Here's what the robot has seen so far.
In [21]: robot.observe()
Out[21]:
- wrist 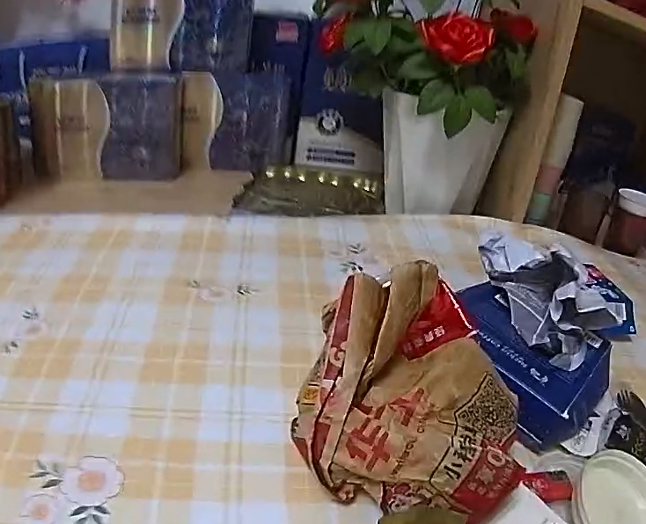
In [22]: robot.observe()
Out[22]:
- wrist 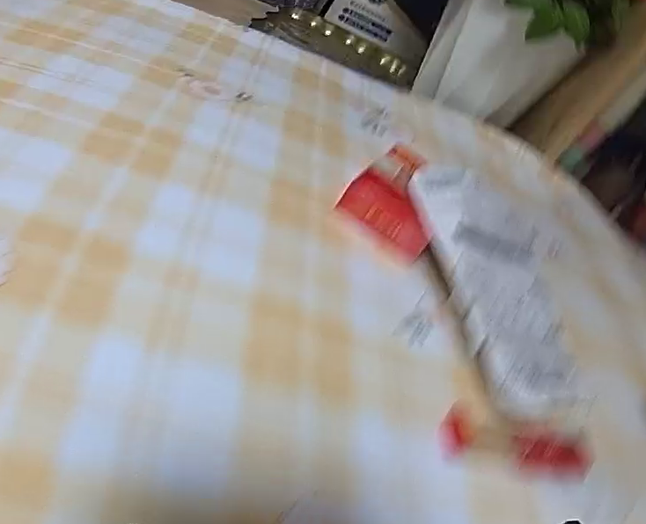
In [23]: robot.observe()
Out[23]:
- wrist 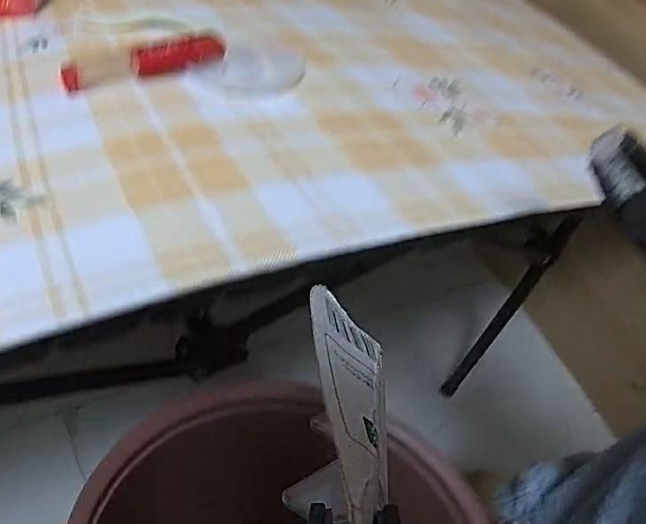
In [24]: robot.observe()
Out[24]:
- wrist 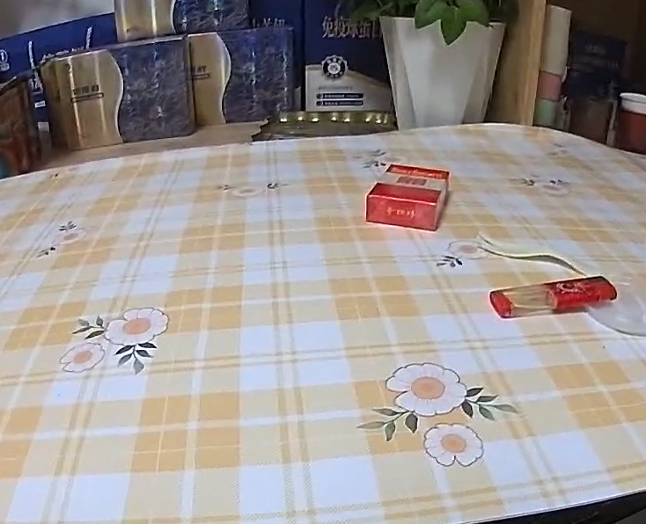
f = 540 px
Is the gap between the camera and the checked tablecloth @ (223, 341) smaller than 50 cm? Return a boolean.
True

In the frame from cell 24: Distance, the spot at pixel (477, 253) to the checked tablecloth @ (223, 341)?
Best guess: 20.2 cm.

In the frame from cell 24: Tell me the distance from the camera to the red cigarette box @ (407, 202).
Its depth is about 42.3 cm.

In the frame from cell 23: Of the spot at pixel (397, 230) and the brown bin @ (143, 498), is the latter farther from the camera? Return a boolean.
True

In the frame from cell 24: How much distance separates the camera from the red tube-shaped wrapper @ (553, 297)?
31.4 cm.

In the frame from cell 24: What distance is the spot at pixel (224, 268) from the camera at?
37.1 cm or so.

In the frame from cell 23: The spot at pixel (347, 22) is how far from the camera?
I'd say 38.9 cm.

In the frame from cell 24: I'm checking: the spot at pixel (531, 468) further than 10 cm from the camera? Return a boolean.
True

